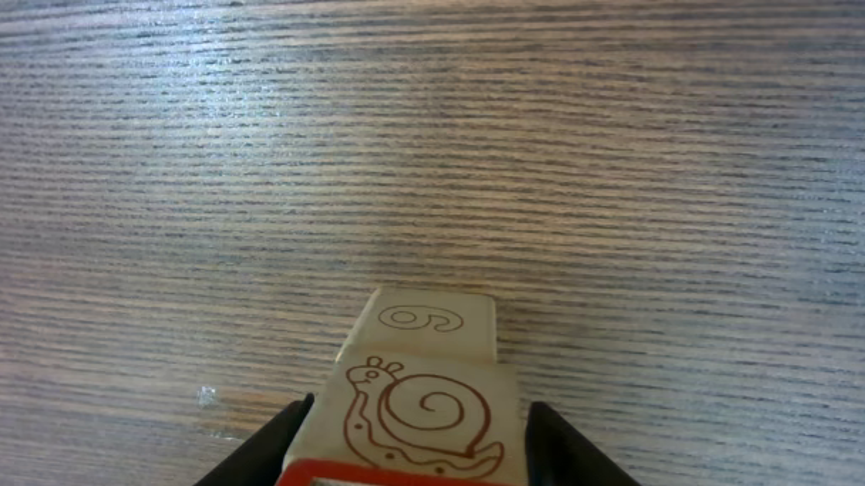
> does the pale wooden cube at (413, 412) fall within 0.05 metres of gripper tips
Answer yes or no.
Yes.
